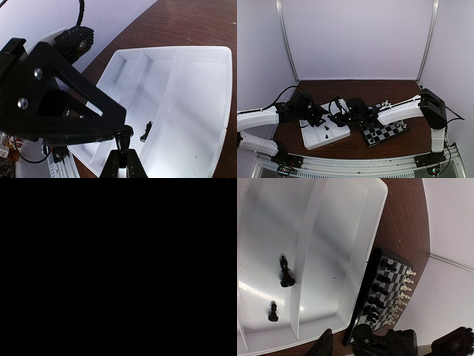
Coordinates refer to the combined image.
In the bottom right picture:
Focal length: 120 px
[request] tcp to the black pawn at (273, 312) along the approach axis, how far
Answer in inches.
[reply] 1.4 inches from the fingertips.
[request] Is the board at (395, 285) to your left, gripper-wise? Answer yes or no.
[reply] no
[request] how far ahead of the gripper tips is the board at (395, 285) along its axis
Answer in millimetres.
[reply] Approx. 286 millimetres.
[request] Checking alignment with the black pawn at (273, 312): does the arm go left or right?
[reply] Left!
